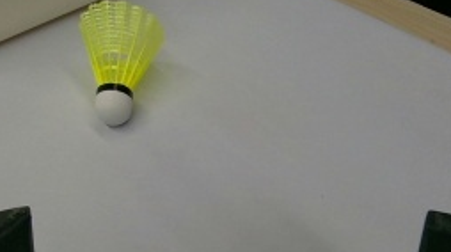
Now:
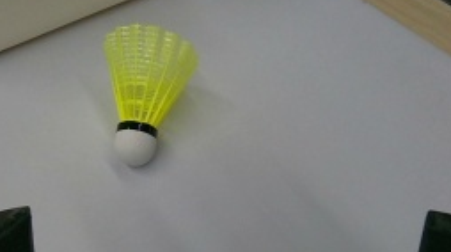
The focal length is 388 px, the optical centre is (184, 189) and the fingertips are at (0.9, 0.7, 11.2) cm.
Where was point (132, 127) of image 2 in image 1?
[109, 88]
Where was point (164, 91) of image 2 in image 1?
[135, 56]
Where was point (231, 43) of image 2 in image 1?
[194, 27]
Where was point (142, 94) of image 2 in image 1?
[116, 60]
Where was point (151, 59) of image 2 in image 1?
[122, 29]
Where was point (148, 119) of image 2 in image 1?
[123, 81]
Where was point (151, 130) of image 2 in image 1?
[127, 90]
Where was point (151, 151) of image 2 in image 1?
[128, 111]
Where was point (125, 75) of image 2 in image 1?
[99, 45]
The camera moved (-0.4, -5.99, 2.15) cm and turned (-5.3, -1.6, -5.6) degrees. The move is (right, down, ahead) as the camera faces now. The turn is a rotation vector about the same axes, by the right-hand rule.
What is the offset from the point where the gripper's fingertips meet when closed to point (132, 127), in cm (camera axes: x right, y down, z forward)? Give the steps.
Same point in image 1: (109, 88)
Lens distortion: small
Corrected for the turn = (109, 88) rotated by (5.3, 1.6, 5.6) degrees = (130, 43)
Parallax in y = 43 − 127 = -84 px
Pixels from centre = 43 − 189 = -146 px
Depth = (focal length × move down − pixels from centre × move ahead) / parallax = (388 × (-5.99) − (-146) × 2.15) / (-84) = (-2324.12 − (-313.9)) / (-84) = -2010.22 / (-84) = 23.9 cm
Right of the camera = (x − centre x) × depth / focal length = (132 − 184) × 23.9 / 388 = -3.2 cm
Down from the camera = (y − centre y) × depth / focal length = (127 − 189) × 23.9 / 388 = -3.8 cm
From the fingertips = (right, down, depth) − fingertips = (-3.2, -3.8, 23.9) − (0.9, 0.7, 11.2) = (-4.1, -4.5, 12.7) cm
If I closed now, would that point be between the fingertips? no
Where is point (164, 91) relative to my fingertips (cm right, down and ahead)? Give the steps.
Same point in image 1: (135, 56)
Lens distortion: small
Corrected for the turn = (135, 56) rotated by (5.3, 1.6, 5.6) degrees = (160, 11)
Parallax in y = 11 − 91 = -80 px
Pixels from centre = 11 − 189 = -178 px
Depth = (focal length × move down − pixels from centre × move ahead) / parallax = (388 × (-5.99) − (-178) × 2.15) / (-80) = (-2324.12 − (-382.7)) / (-80) = -1941.42 / (-80) = 24.3 cm
Right of the camera = (x − centre x) × depth / focal length = (164 − 184) × 24.3 / 388 = -1.3 cm
Down from the camera = (y − centre y) × depth / focal length = (91 − 189) × 24.3 / 388 = -6.1 cm
From the fingertips = (right, down, depth) − fingertips = (-1.3, -6.1, 24.3) − (0.9, 0.7, 11.2) = (-2.2, -6.8, 13.1) cm
If I closed now, would that point be between the fingertips? no
